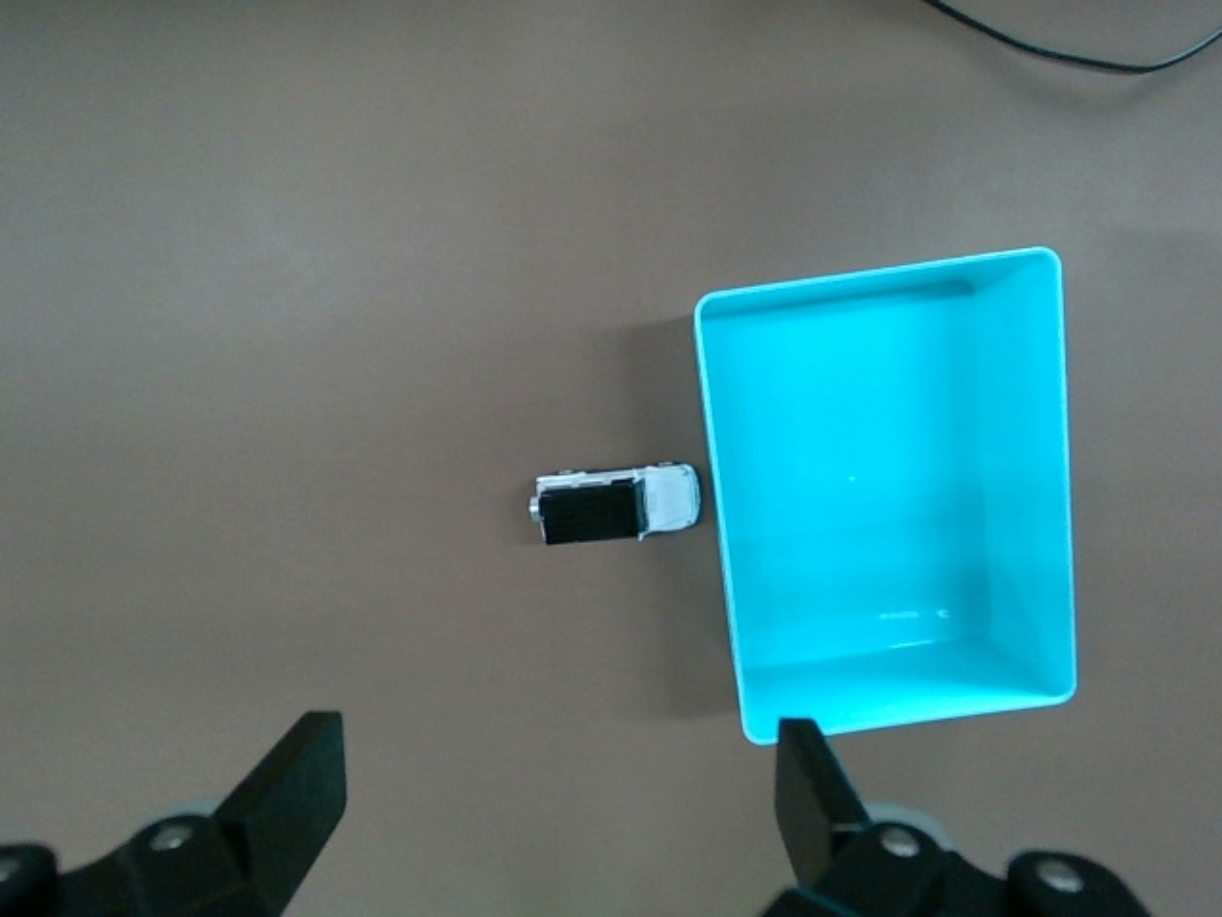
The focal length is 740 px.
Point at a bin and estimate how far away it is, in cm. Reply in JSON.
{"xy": [883, 512], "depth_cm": 61.0}
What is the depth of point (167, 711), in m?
0.630
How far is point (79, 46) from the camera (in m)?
0.549
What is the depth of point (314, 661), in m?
0.625
